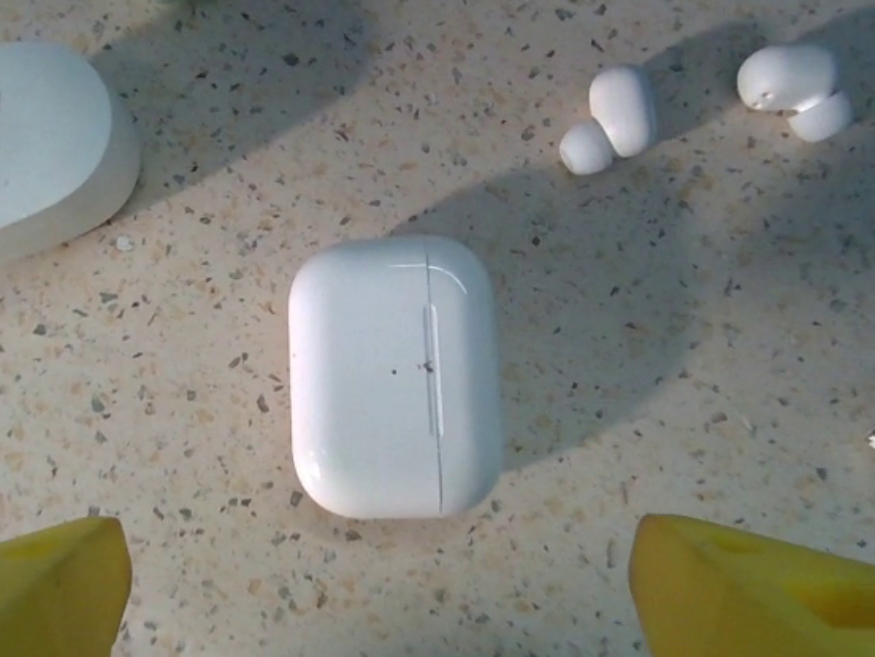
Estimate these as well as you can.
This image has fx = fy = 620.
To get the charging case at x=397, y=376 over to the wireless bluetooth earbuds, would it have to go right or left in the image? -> right
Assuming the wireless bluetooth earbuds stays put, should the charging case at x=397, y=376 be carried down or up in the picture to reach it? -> up
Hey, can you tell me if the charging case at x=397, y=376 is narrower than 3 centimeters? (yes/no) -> no
